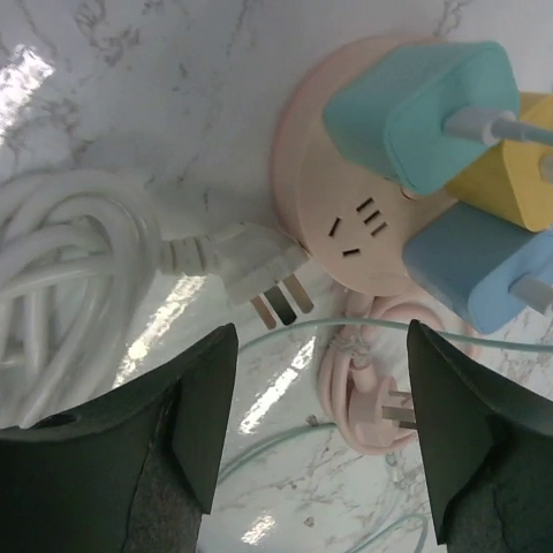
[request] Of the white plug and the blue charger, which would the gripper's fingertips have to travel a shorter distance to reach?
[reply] The white plug
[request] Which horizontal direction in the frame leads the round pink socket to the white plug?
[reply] Left
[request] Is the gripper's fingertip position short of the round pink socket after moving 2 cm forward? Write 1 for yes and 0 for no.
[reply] 1
